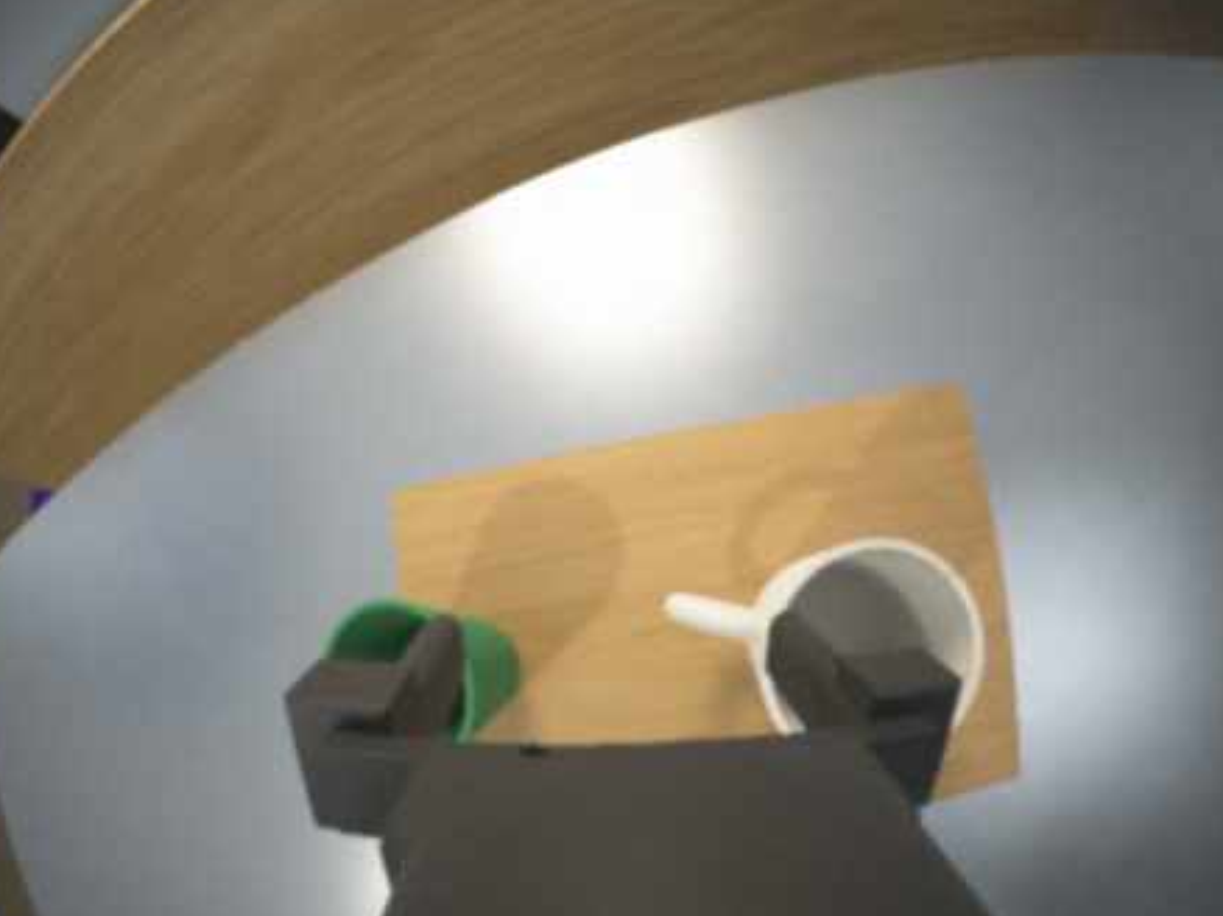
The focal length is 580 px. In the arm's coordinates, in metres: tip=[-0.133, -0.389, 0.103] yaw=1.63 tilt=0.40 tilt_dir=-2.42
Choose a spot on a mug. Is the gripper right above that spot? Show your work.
Mug: pixel (858, 612)
Going straight down, the gripper lands at: (667, 622)
Offset right in the picture ≈ 0.094 m
Offset up in the picture ≈ 0.001 m
Picture right, in the arm's axes = (cos(yaw), sin(yaw)) = (cos(1.63), sin(1.63)) = (-0.059, 0.998)
Picture up, in the arm's axes = (-sin(yaw), cos(yaw)) = (-0.998, -0.059)
Move = offset right * picture right + offset up * picture up = 0.094 * (-0.059, 0.998) + 0.001 * (-0.998, -0.059) = (-0.007, 0.094) m
New position = tip + move = (-0.133, -0.389) + (-0.007, 0.094) = (-0.140, -0.295) m
Length of the move = sqrt((-0.007)^2 + 0.094^2) = 0.094 m
Lined up (within 0.02 m)? 0.094 >= 0.02, so no
